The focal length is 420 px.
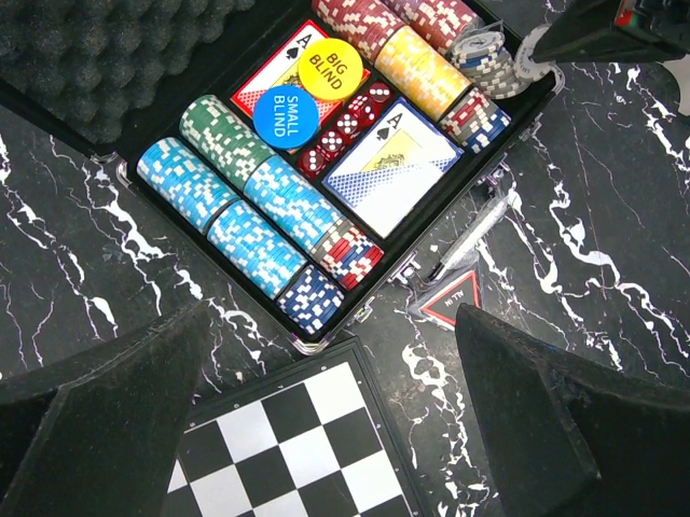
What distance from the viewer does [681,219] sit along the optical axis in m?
0.359

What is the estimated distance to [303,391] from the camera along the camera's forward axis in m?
0.317

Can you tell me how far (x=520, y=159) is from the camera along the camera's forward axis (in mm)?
359

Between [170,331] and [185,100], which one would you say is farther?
[185,100]

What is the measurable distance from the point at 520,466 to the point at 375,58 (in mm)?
308

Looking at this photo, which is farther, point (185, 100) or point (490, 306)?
point (490, 306)

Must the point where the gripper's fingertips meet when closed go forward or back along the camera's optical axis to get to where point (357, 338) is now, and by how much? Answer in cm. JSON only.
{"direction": "forward", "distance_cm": 17.2}

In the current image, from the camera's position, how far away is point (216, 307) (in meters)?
0.342

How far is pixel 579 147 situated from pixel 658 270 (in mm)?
125

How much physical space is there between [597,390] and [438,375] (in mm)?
281

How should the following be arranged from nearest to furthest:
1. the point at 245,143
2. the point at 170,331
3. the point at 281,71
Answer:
the point at 170,331 → the point at 245,143 → the point at 281,71

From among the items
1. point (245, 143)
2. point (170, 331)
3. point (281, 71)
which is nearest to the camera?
point (170, 331)

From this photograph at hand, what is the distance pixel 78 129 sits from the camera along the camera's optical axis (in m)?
0.276

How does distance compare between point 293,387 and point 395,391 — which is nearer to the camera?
point 293,387

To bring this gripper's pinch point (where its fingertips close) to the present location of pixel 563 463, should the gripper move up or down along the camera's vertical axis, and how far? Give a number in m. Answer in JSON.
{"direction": "down", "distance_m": 0.020}

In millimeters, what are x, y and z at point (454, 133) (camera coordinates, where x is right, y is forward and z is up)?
(90, 325, 99)

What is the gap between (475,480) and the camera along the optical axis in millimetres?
337

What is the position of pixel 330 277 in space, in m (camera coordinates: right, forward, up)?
(-0.005, 0.313, -0.011)

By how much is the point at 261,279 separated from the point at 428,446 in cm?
19.0

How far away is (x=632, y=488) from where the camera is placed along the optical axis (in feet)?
0.209

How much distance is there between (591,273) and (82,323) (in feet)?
1.384

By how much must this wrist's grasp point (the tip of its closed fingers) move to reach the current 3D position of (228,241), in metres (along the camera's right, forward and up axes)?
(-0.076, 0.152, 0.032)

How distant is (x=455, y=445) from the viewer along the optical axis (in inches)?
13.32

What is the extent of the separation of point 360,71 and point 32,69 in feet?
0.700

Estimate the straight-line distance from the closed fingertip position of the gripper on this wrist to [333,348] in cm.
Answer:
17.7

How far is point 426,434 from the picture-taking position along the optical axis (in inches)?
13.32

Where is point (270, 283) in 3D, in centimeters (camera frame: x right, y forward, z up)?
(-4.7, 30.0, -1.5)
